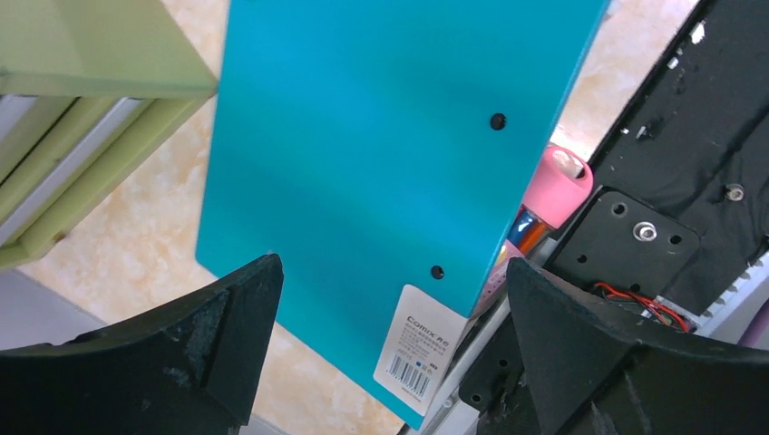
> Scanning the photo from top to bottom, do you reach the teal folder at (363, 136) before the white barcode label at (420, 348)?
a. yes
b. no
a.
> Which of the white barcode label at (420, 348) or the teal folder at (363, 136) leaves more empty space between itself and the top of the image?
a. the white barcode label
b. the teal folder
a.
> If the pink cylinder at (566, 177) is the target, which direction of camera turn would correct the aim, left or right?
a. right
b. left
a.
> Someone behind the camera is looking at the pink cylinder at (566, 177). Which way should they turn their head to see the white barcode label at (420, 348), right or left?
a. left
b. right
a.
